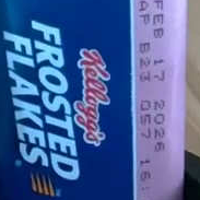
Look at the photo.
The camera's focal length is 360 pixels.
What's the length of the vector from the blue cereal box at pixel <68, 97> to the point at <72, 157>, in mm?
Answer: 13 millimetres
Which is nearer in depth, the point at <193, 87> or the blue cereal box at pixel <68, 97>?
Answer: The blue cereal box at pixel <68, 97>
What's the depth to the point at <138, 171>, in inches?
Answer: 3.0 inches
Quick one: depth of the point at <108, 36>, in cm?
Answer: 7.2 centimetres
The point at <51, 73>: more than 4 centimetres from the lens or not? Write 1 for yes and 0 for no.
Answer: 1
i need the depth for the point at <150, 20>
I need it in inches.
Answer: 2.9 inches
